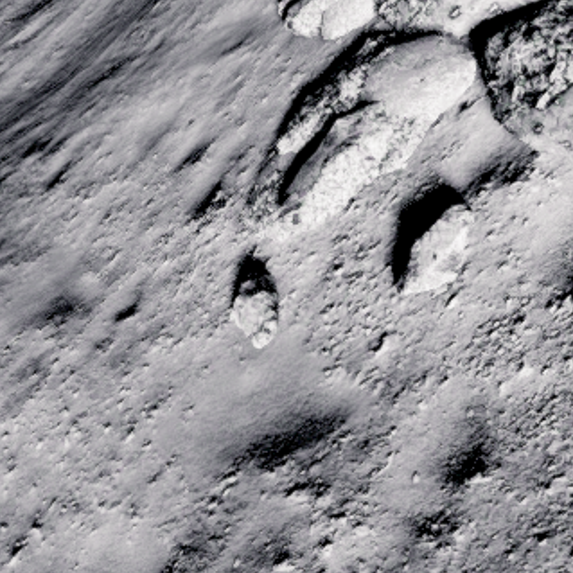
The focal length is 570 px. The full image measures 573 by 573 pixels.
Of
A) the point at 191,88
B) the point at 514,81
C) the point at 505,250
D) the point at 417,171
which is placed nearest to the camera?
the point at 505,250

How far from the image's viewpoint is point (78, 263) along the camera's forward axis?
7545 mm

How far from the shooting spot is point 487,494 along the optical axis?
2963 mm

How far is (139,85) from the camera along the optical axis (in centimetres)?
951

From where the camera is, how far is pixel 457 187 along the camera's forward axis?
4.13 m

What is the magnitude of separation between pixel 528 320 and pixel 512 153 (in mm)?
1313

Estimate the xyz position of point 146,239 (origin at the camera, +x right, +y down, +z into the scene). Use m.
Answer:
(-1.50, -0.51, 6.78)

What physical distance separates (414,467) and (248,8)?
285 inches

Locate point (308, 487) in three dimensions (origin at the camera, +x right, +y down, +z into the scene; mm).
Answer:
(161, 1317, 3722)

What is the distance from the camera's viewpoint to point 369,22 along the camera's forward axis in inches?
232

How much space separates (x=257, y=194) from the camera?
5612 millimetres

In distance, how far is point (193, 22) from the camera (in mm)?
9687

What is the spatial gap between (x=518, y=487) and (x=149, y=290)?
14.3 ft

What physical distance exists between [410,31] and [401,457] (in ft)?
12.5

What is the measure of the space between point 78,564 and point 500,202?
13.6ft

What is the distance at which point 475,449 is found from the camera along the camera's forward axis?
3145 millimetres

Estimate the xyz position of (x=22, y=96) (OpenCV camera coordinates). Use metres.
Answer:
(-6.57, -4.84, 16.26)

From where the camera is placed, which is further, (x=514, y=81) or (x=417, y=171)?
(x=417, y=171)

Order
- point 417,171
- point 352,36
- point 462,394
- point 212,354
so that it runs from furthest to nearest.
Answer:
1. point 352,36
2. point 212,354
3. point 417,171
4. point 462,394

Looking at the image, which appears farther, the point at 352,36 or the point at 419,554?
the point at 352,36

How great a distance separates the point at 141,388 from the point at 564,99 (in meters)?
4.17

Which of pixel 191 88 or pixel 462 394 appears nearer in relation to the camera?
pixel 462 394

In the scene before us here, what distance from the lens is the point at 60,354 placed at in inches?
258
